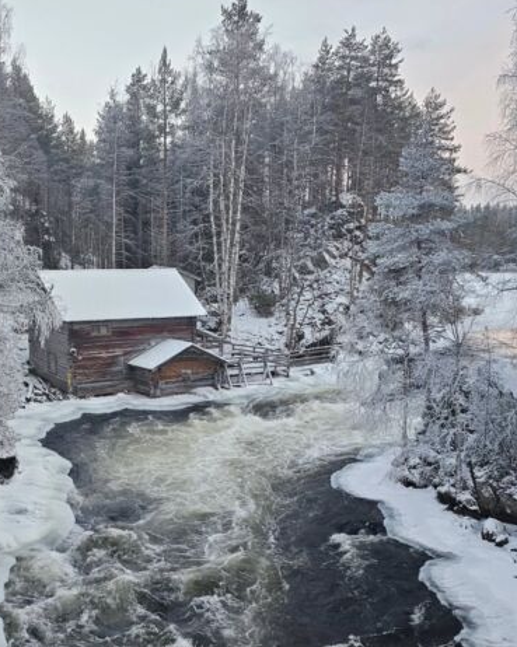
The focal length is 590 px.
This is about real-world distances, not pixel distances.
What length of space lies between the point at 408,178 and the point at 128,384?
56.4ft

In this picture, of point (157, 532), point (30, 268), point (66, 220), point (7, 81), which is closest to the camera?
point (157, 532)

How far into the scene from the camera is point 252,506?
16.1m

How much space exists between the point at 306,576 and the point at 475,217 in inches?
497

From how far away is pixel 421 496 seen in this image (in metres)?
17.2

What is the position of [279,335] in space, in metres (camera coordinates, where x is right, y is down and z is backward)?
(1.26, 0.91, -38.79)

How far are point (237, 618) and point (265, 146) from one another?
38.9m

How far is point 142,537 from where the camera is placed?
13.6m

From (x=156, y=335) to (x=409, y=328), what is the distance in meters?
15.1

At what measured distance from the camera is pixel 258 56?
109ft

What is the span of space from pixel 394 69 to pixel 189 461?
36828 millimetres

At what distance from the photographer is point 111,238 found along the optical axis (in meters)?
46.0

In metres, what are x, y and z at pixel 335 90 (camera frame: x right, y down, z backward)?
(5.34, -16.74, -47.21)

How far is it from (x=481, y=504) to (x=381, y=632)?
6.24 m

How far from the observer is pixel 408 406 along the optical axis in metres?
19.9

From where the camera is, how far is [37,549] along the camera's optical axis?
490 inches

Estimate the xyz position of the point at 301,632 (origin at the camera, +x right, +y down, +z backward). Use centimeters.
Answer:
(81, 560, -1011)

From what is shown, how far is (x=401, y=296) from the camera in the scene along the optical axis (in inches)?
731

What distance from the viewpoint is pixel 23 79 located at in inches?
1946

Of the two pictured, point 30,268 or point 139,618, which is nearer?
point 139,618

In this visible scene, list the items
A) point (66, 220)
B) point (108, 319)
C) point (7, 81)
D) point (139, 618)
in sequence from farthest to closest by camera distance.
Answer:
point (66, 220) → point (7, 81) → point (108, 319) → point (139, 618)

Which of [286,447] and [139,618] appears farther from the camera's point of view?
[286,447]

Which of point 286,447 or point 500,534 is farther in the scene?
point 286,447
